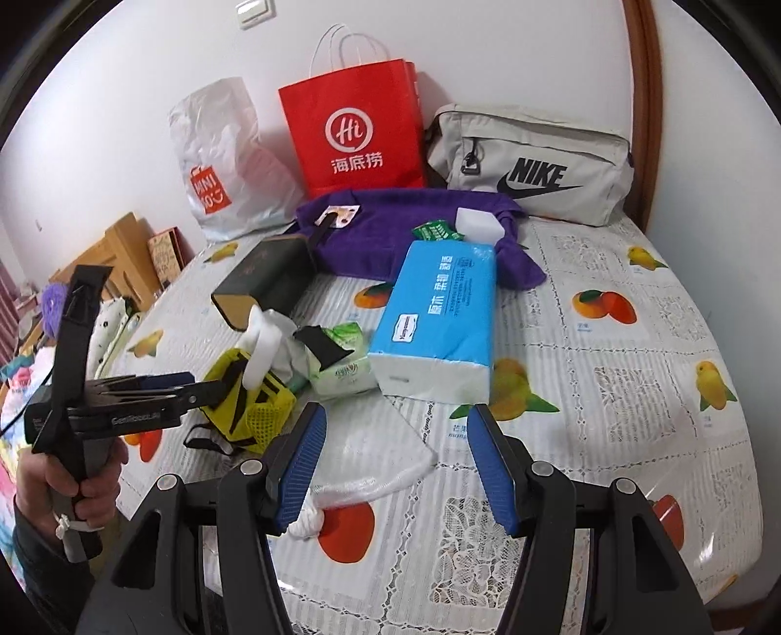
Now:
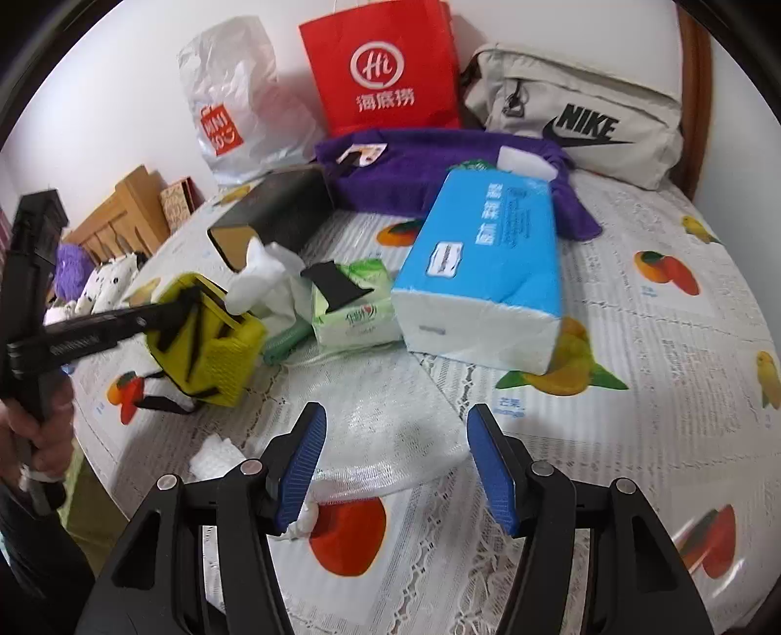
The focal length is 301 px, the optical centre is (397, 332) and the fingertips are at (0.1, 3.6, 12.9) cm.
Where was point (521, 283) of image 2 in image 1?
[460, 343]
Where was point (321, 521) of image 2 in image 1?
[327, 523]
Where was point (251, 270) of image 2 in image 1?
[254, 333]
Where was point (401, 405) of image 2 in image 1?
[380, 434]
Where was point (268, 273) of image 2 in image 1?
[269, 338]
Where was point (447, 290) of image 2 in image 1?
[407, 352]
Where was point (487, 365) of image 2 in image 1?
[443, 401]
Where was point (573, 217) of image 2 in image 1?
[517, 271]
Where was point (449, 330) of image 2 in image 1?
[411, 379]
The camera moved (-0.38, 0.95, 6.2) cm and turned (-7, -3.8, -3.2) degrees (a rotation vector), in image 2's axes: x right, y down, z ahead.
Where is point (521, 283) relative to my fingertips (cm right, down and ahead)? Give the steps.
Same point in image 1: (460, 343)
Lens distortion: too large to triangulate
Depth by eye ≈ 13.7 cm
Right of the camera ≈ 6.1 cm
Down from the camera ≈ -2.4 cm
Offset = (right, down, depth) - fingertips = (6.1, -2.4, 13.7) - (0.1, 3.6, 12.9) = (6.0, -6.0, 0.8) cm
Between the fingers? no
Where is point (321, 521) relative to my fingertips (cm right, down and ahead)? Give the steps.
Same point in image 1: (327, 523)
Lens distortion: too large to triangulate
Depth by eye ≈ 13.2 cm
Right of the camera ≈ -4.0 cm
Down from the camera ≈ 10.0 cm
Offset = (right, down, depth) - fingertips = (-4.0, 10.0, 13.2) - (0.1, 3.6, 12.9) = (-4.1, 6.4, 0.3) cm
Between the fingers? no
